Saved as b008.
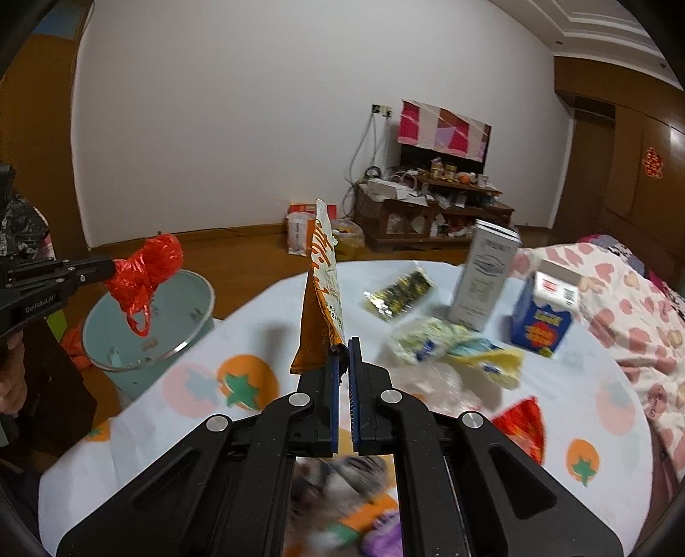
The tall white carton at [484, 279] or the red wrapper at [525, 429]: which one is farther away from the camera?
The tall white carton.
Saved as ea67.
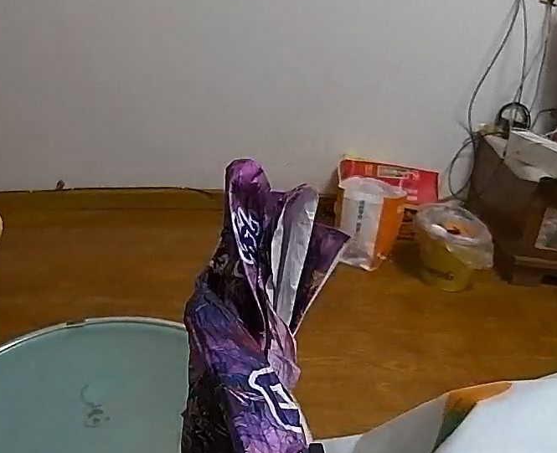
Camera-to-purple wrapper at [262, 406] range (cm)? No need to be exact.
11 cm.
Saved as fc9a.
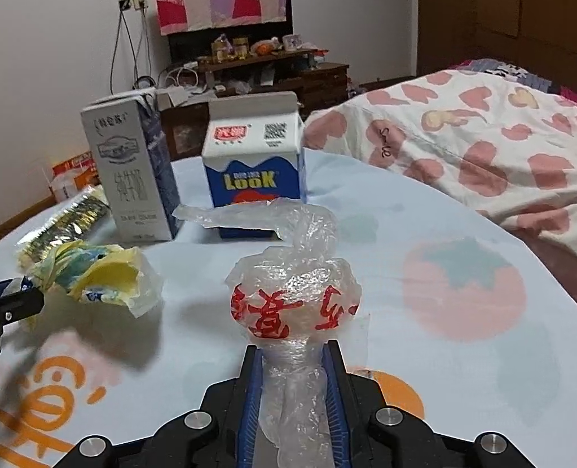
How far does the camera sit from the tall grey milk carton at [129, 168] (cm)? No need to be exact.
26 cm.
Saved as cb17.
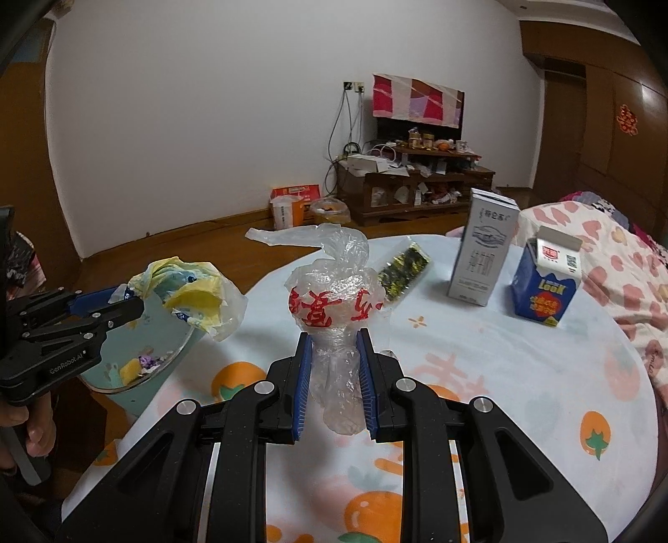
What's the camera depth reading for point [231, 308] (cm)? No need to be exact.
15 cm.
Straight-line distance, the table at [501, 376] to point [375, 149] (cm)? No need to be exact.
180 cm.
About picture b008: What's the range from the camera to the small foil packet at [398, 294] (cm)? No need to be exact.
33 cm.
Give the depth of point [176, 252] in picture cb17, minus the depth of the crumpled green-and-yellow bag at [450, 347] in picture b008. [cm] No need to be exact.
138 cm.
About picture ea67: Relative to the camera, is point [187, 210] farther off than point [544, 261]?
Yes.
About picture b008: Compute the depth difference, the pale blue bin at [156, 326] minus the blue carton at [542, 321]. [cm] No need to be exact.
15 cm.
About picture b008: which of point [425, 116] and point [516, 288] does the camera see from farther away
Point [425, 116].
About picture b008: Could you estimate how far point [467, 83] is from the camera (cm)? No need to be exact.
172 cm.
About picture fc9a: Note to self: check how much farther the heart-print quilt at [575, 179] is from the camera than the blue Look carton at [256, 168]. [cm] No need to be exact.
25 cm.
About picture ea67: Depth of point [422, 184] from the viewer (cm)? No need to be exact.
178 cm.
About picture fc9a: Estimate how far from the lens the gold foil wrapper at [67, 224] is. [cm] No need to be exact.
30 cm.
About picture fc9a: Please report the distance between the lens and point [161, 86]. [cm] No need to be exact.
183 cm.
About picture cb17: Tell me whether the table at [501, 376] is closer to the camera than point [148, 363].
Yes.
